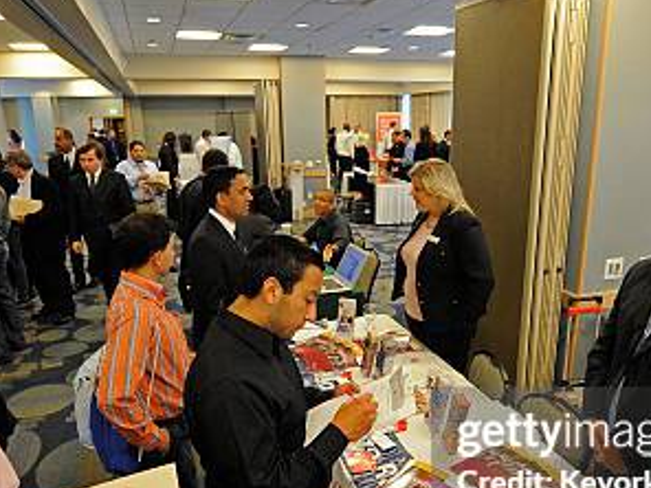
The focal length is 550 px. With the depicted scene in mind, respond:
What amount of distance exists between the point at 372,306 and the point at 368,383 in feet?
10.1

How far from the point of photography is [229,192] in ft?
10.3

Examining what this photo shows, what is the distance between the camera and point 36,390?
3.94m

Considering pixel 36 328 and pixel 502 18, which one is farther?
pixel 36 328

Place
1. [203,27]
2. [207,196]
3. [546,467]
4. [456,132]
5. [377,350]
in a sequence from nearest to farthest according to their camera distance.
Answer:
[546,467], [377,350], [207,196], [456,132], [203,27]

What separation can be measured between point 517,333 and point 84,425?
2.75 meters

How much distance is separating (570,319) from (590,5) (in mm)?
1921

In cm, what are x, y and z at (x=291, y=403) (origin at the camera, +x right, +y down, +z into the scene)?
(-9, 43, 142)

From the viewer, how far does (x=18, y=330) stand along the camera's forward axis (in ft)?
15.4

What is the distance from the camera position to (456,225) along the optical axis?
275 cm

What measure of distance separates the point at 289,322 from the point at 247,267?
0.19 meters

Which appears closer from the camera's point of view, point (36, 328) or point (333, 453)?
point (333, 453)

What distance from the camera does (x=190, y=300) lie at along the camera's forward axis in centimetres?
305

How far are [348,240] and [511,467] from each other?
3.59 m

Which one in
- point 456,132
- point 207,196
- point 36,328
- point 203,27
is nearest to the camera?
point 207,196

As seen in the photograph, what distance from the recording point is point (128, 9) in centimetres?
634

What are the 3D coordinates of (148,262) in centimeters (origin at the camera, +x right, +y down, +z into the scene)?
(-67, 8, 205)

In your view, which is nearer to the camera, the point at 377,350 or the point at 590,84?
the point at 377,350

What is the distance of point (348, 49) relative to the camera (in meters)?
10.9

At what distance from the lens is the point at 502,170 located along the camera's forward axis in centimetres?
379

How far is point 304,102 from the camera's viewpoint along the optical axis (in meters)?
11.8

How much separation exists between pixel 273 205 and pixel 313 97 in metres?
6.55

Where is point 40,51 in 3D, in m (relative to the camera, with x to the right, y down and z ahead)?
(-4.86, -3.21, 9.59)
